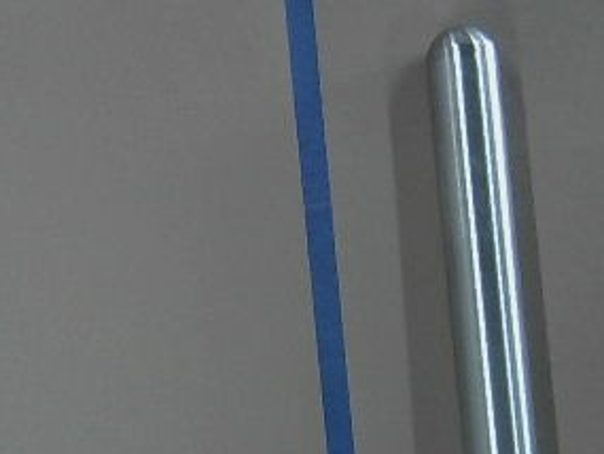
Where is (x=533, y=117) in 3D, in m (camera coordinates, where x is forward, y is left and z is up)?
(0.363, -0.081, 0.038)

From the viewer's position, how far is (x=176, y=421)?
0.349 metres

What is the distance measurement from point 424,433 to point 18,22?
20.6cm

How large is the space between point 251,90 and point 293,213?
46 mm

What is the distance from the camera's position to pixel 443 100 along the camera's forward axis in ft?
1.141

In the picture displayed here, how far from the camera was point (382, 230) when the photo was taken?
357 millimetres

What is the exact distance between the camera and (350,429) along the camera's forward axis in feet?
1.166

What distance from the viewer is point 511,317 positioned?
0.347 metres

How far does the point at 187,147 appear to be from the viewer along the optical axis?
0.350m

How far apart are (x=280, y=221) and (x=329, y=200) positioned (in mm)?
19

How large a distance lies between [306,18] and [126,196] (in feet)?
0.294

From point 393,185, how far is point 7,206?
0.138 meters

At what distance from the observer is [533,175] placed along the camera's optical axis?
36.3 centimetres

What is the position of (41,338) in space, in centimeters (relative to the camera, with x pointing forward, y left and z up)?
(34.4, 9.3, -4.0)

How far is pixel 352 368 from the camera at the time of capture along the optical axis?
356 mm

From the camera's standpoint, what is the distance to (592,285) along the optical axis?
365 mm

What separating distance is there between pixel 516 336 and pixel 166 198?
0.428 ft

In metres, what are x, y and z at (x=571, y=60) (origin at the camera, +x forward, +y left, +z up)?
(0.365, -0.094, 0.059)
